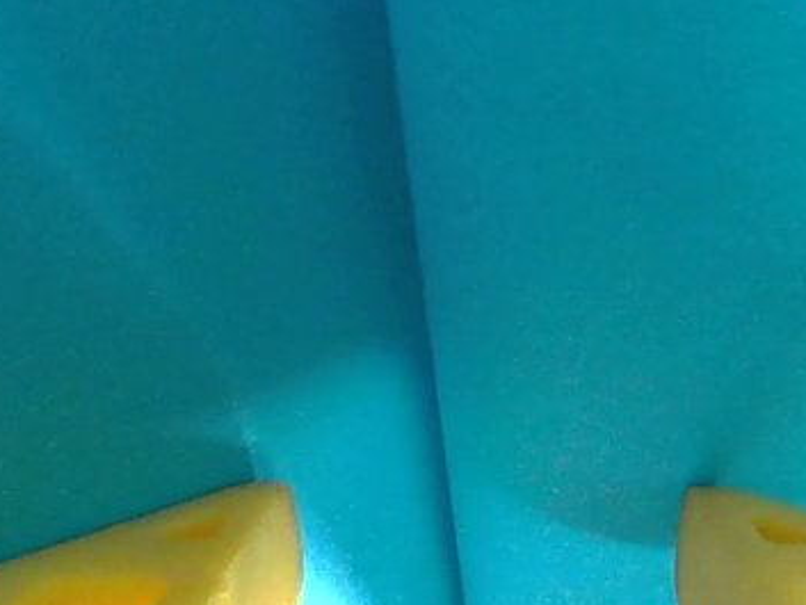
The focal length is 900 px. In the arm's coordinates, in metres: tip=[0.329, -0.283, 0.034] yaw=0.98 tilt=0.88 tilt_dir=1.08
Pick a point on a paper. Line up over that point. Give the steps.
Paper: at (565, 103)
Going straight down, the gripper lands at: (378, 465)
Error right in the image ≈ 0.010 m
Error up in the image ≈ 0.044 m
Image right, in the arm's axes = (cos(yaw), sin(yaw)) = (cos(0.98), sin(0.98)) = (0.557, 0.830)
Image up, in the arm's axes = (-sin(yaw), cos(yaw)) = (-0.830, 0.557)
Move = error right × image right + error up × image up = 0.010 × (0.557, 0.830) + 0.044 × (-0.830, 0.557) = (-0.031, 0.033) m
New position = tip + move = (0.329, -0.283) + (-0.031, 0.033) = (0.298, -0.250) m
Distance to move = √((-0.031)² + 0.033²) = 0.045 m
Already lined up (within 0.02 m)? 0.045 ≥ 0.02, so no
